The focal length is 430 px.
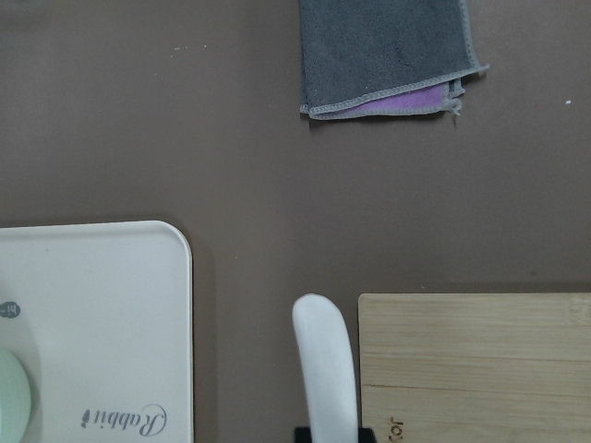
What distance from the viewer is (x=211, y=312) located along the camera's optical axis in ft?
1.182

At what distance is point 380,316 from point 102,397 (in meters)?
0.260

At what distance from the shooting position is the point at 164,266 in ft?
1.222

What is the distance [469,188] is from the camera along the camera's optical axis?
1.029 ft

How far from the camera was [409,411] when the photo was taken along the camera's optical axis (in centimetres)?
29.8

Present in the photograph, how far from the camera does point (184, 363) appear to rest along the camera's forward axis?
362 millimetres

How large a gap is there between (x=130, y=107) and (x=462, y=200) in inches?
11.82

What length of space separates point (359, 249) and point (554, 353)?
0.146 metres

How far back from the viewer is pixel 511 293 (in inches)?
11.49

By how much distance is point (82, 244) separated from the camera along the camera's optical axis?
39.6 centimetres

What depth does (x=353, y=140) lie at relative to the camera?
0.338m

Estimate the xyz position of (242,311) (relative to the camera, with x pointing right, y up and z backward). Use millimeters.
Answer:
(-45, -76, -353)

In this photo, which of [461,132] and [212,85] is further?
[212,85]

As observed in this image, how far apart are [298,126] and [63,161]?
0.771ft

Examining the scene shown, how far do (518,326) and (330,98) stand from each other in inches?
8.33

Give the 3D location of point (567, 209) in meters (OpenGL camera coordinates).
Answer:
(0.188, 0.008, -0.296)

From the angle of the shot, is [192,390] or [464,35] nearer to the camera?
[464,35]

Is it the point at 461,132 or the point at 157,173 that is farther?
the point at 157,173

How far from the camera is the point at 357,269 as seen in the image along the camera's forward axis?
1.087 ft

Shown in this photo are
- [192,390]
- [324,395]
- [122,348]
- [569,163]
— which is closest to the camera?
[324,395]

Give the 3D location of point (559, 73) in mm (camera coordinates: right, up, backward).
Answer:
(186, 104, -302)

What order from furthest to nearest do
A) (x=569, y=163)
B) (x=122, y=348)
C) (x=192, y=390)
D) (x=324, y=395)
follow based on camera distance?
(x=122, y=348) > (x=192, y=390) > (x=569, y=163) > (x=324, y=395)

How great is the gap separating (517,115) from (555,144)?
0.033m
